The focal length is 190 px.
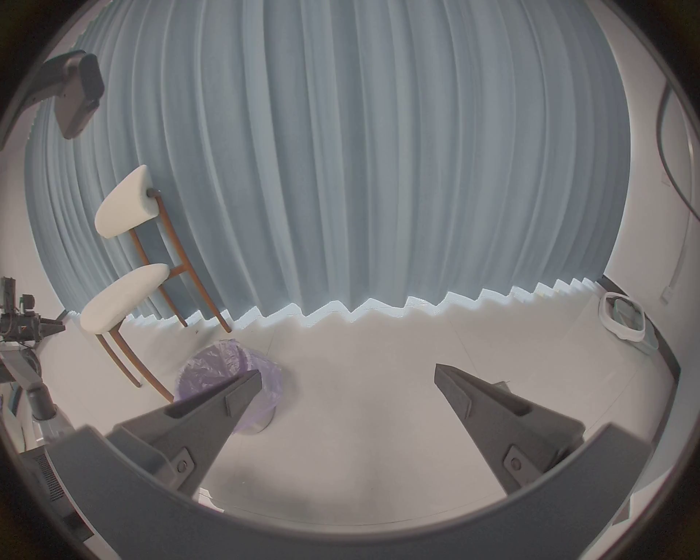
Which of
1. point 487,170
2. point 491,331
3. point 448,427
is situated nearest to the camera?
point 448,427

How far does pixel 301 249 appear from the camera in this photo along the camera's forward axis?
713 millimetres

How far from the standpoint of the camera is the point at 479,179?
55.5 cm

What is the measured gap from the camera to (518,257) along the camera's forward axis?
0.743m

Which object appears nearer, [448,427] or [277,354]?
[448,427]

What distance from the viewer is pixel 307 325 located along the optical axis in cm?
83.7

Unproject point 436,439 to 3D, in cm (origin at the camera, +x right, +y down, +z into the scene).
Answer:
(24.0, 43.3, 39.9)

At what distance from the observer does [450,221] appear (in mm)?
653

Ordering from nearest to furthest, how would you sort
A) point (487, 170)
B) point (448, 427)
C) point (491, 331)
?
point (448, 427) < point (487, 170) < point (491, 331)

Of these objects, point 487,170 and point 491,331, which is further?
point 491,331

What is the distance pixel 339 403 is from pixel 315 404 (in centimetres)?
8.0

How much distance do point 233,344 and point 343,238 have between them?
0.497m

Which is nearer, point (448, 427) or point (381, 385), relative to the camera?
point (448, 427)

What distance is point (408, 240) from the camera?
661 millimetres

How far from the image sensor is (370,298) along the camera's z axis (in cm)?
90.8

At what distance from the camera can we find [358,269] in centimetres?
77.8

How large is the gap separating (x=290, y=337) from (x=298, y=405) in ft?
1.013

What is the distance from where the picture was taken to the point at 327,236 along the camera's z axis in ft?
2.380

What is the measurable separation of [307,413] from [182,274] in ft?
2.689

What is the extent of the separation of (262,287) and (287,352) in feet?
1.003

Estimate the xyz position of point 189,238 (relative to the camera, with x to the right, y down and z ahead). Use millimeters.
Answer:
(-667, -179, 638)

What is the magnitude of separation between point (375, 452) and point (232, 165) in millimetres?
973

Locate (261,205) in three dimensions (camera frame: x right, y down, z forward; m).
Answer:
(-0.330, -0.284, 0.651)
